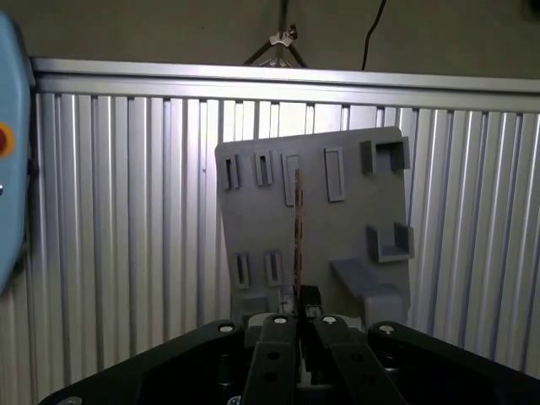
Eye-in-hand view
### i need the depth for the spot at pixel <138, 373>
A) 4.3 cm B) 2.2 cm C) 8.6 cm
C

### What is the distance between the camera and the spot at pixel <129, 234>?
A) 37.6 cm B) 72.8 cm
A

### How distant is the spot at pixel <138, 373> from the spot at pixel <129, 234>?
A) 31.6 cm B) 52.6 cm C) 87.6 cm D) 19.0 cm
A

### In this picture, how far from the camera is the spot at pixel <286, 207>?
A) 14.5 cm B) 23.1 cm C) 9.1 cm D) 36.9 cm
D

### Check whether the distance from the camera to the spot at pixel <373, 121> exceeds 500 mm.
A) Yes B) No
B

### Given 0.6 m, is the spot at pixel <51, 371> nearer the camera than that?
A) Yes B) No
A

